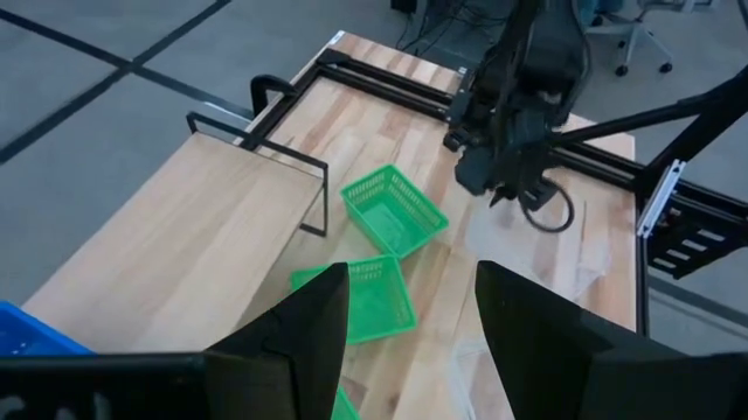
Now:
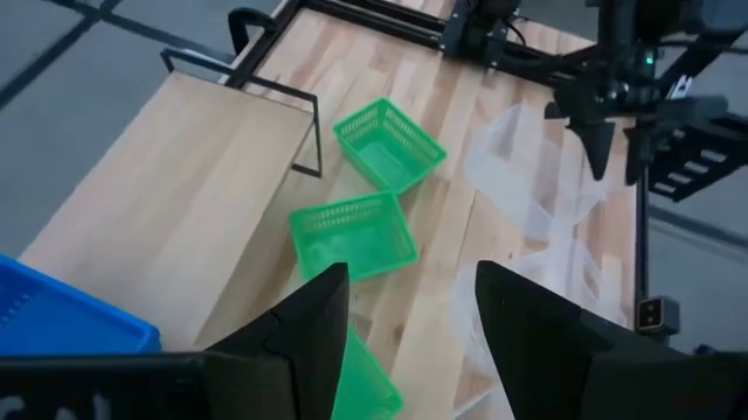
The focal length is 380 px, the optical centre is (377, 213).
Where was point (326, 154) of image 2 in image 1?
[332, 215]
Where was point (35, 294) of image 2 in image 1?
[33, 344]
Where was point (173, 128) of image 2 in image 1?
[189, 185]
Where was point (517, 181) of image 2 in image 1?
[517, 251]
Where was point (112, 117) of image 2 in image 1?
[128, 161]
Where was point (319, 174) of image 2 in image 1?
[324, 234]
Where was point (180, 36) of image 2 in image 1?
[205, 91]
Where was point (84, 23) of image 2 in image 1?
[116, 75]
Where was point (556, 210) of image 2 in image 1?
[556, 283]
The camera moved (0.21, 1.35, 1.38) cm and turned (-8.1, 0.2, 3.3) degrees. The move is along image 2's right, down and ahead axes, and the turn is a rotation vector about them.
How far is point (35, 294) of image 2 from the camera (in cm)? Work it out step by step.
In image 1: (33, 344)
Lens distortion: small
With the camera's turn undone = (33, 344) rotated by (8.1, -0.2, -3.3) degrees = (51, 305)
Shift in x = 51 - 35 = 16 px
Pixels from centre = 51 - 377 = -326 px
Depth = (focal length · move right - pixels from centre · move ahead) / shift = (380 · 0.21 - (-326) · 1.38) / 16 = (79.8 - (-449.88)) / 16 = 529.68 / 16 = 33.1 cm
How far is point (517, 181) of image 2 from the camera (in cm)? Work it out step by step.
In image 1: (517, 251)
Lens distortion: small
With the camera's turn undone = (517, 251) rotated by (8.1, -0.2, -3.3) degrees = (516, 189)
Shift in y = 189 - 181 = 8 px, too small to triangulate
Estimated depth ≈ 65.1 cm
